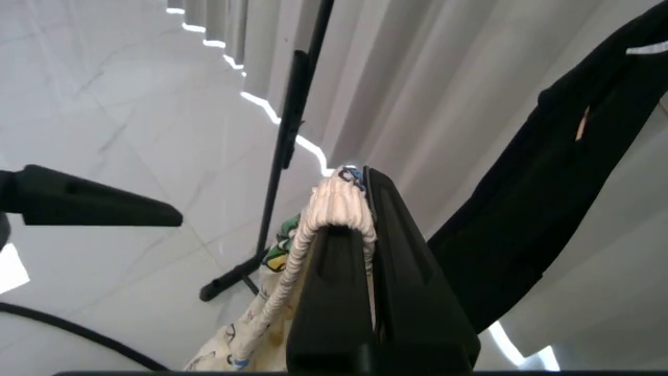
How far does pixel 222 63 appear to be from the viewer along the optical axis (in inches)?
67.35

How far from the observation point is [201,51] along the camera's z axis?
5.667 feet

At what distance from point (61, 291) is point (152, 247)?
0.802ft

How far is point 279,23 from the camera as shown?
129.6cm

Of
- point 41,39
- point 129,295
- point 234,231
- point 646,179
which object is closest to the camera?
point 646,179

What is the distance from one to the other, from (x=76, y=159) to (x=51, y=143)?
0.366 feet

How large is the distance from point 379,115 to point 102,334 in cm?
102.6

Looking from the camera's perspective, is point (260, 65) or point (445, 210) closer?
point (445, 210)

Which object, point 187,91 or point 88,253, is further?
point 187,91

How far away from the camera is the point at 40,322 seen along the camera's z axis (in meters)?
0.839

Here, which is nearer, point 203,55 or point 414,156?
point 414,156

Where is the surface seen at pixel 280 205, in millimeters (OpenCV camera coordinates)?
(-191, 64, 1255)

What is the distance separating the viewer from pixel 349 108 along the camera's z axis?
1190 mm

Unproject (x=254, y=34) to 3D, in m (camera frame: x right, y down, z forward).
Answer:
(-0.335, -0.659, 1.456)

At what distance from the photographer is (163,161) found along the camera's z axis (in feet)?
4.062

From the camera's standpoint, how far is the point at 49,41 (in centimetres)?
146.6

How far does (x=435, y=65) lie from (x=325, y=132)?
1.749 feet

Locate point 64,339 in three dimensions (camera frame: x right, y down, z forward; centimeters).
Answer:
(-66.3, 37.7, 82.8)

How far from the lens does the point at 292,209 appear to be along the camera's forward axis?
1266 millimetres

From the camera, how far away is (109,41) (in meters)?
1.584

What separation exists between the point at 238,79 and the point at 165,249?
948 mm

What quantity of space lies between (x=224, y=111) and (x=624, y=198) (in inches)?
54.82

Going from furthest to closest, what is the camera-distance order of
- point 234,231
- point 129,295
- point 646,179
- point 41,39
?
point 41,39 → point 234,231 → point 129,295 → point 646,179
